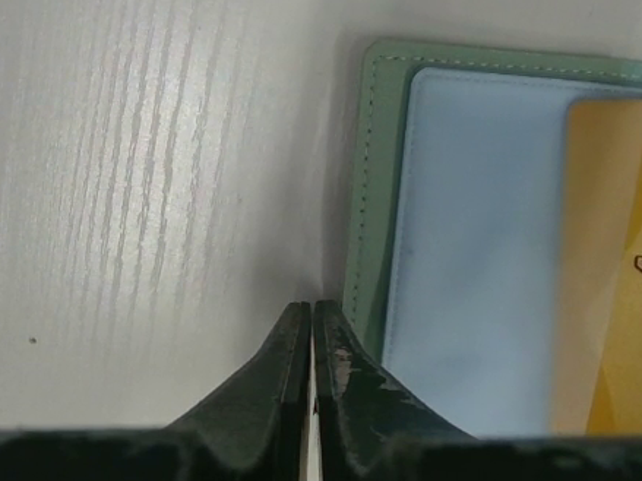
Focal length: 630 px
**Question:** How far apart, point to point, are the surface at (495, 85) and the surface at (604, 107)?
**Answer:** 2.4 cm

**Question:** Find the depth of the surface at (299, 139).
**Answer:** 14.1 cm

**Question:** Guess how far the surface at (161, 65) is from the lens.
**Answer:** 13.6 cm

